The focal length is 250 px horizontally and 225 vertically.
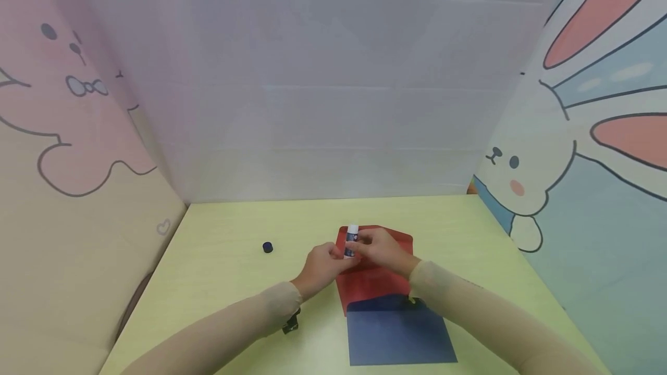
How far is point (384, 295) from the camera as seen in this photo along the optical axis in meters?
0.574

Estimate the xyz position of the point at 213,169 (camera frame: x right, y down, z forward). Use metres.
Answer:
(-0.359, -0.060, 0.736)

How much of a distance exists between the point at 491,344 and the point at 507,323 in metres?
0.053

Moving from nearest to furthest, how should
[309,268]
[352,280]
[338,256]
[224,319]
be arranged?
[224,319]
[309,268]
[338,256]
[352,280]

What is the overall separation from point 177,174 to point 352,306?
650 mm

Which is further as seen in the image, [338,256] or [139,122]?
[139,122]

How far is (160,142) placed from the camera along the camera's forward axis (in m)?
0.688

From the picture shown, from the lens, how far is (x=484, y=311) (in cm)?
38.3

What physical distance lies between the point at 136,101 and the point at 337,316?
76.1 cm

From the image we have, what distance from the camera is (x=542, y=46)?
0.570m

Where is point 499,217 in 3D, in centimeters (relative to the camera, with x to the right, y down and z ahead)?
(50.1, 10.3, 75.6)

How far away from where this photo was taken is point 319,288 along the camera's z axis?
469 millimetres

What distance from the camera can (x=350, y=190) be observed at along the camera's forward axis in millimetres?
801

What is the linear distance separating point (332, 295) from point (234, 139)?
511 mm

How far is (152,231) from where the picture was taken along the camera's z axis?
0.680m

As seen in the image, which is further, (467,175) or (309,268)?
(467,175)

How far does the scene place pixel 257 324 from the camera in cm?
39.8

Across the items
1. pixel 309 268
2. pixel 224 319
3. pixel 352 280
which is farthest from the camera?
pixel 352 280

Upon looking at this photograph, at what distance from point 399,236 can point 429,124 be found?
36.3cm

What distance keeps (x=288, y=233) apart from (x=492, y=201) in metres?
0.645

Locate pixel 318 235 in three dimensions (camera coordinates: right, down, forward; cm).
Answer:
(-4.7, 15.5, 71.7)

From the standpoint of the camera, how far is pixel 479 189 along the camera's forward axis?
2.750 feet

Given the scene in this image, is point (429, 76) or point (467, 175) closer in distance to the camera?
point (429, 76)
